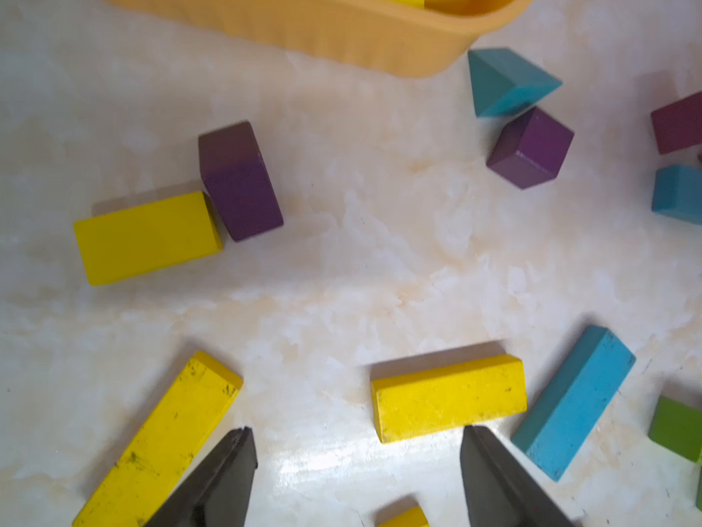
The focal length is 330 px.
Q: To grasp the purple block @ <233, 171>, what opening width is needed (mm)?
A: 30
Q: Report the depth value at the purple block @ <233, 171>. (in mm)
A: 157
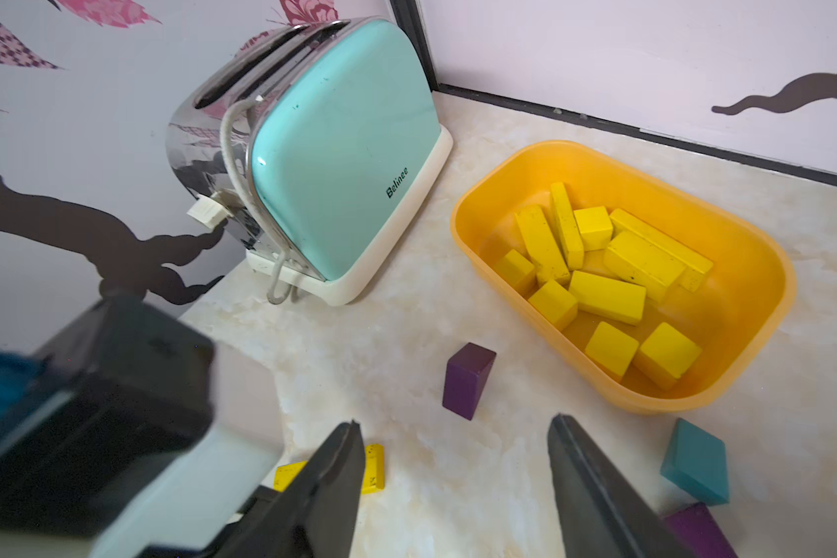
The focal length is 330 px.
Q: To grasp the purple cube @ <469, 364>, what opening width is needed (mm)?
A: 33
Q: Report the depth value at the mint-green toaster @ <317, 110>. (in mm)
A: 283
